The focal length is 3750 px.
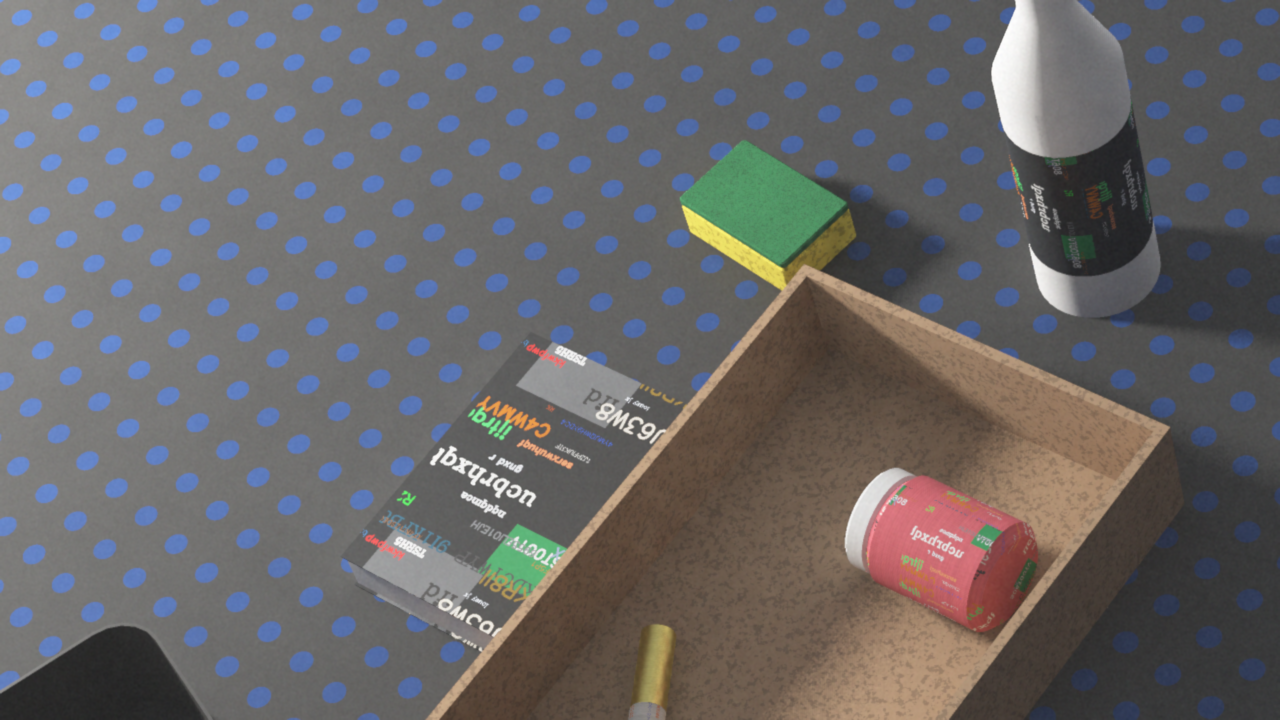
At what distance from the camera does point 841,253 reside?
7.715 feet

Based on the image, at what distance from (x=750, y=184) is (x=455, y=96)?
0.836 ft

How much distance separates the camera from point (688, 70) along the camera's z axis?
2.478 meters

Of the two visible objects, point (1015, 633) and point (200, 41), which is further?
point (200, 41)

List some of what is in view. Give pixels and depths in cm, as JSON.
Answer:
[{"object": "sponge", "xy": [767, 215], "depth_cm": 233.9}, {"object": "battery", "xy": [653, 673], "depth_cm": 215.8}]

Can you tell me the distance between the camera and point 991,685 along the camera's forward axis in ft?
6.759

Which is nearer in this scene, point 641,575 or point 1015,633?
point 1015,633

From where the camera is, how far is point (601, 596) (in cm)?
219.9

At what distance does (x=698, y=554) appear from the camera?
2.229 m

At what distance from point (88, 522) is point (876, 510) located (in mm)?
526

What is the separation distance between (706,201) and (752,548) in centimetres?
25.2

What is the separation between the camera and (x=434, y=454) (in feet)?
7.495

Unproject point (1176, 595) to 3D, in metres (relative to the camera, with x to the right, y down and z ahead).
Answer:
(0.306, 0.134, 2.139)

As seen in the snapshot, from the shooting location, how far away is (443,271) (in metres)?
2.417

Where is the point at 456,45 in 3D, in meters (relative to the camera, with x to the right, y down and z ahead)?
(-0.124, -0.213, 2.540)

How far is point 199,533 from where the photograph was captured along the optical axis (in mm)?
2328

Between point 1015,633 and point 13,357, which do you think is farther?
point 13,357

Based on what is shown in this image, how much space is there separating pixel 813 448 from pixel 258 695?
1.195 feet
